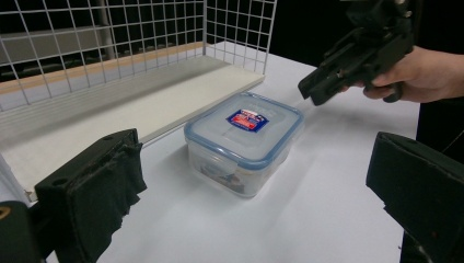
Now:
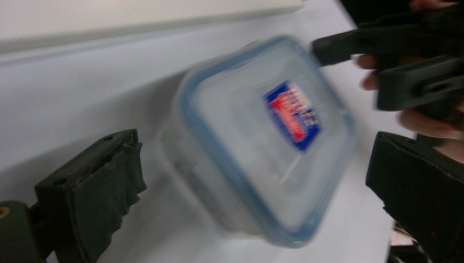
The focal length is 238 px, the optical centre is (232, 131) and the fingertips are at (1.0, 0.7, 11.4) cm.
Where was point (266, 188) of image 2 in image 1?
[236, 149]
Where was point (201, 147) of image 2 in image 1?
[199, 144]
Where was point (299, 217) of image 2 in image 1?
[261, 155]
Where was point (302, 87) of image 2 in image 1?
[250, 109]
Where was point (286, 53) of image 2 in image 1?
[239, 99]
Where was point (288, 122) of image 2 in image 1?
[244, 123]
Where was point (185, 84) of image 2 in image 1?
[186, 128]
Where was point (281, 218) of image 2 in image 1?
[250, 157]
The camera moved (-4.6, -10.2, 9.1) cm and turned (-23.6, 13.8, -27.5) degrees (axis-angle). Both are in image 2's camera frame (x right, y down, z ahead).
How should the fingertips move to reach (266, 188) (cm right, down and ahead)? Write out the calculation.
Match in image 1: (236, 149)
Lens distortion: small
Without the rotation = (236, 149) rotated by (23.6, -13.8, 27.5) degrees = (193, 36)
Disparity in y = 36 - 188 = -152 px
Pixels from centre = 36 - 131 = -95 px
Depth = (focal length * move down - pixels from centre * move ahead) / disparity = (238 * (-10.2) - (-95) * 9.1) / (-152) = (-2427.6 - (-864.5)) / (-152) = -1563.1 / (-152) = 10.3 cm
Right of the camera = (x - centre x) * depth / focal length = (266 - 232) * 10.3 / 238 = 1.5 cm
Down from the camera = (y - centre y) * depth / focal length = (188 - 131) * 10.3 / 238 = 2.5 cm
Offset = (right, down, depth) - fingertips = (1.5, 2.5, 10.3) - (1.0, 0.7, 11.4) = (0.5, 1.8, -1.1) cm
Would closing now pinch that exact spot? maybe
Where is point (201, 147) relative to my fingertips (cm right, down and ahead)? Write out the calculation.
Match in image 1: (199, 144)
Lens distortion: small
Without the rotation = (199, 144) rotated by (23.6, -13.8, 27.5) degrees = (157, 8)
Disparity in y = 8 - 147 = -139 px
Pixels from centre = 8 - 131 = -123 px
Depth = (focal length * move down - pixels from centre * move ahead) / disparity = (238 * (-10.2) - (-123) * 9.1) / (-139) = (-2427.6 - (-1119.3)) / (-139) = -1308.3 / (-139) = 9.4 cm
Right of the camera = (x - centre x) * depth / focal length = (201 - 232) * 9.4 / 238 = -1.2 cm
Down from the camera = (y - centre y) * depth / focal length = (147 - 131) * 9.4 / 238 = 0.6 cm
Offset = (right, down, depth) - fingertips = (-1.2, 0.6, 9.4) - (1.0, 0.7, 11.4) = (-2.2, -0.1, -2.0) cm
Would closing now pinch that exact spot? maybe
